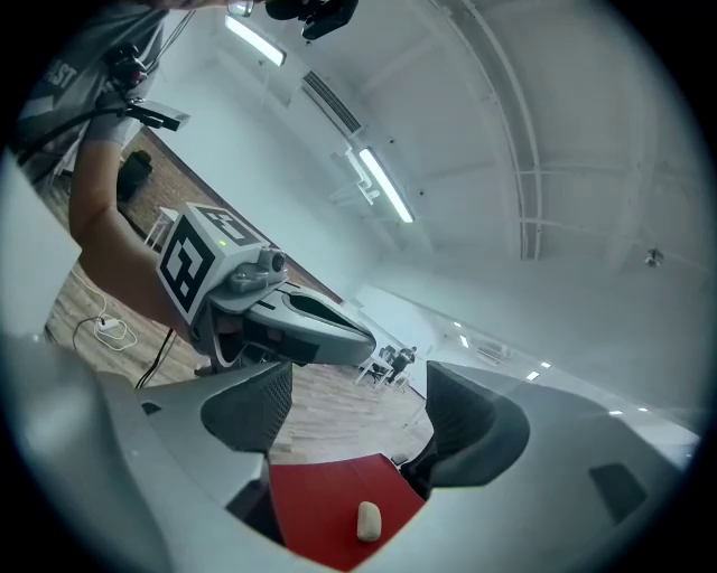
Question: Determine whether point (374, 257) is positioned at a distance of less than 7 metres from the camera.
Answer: Yes

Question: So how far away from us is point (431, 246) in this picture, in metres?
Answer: 3.335 metres, roughly.

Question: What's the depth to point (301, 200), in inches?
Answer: It's roughly 123.1 inches from the lens.

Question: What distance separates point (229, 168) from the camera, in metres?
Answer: I'd say 2.299 metres.

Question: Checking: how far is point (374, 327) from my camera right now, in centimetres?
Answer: Depth: 503.4 centimetres.

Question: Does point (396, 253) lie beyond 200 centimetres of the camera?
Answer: Yes

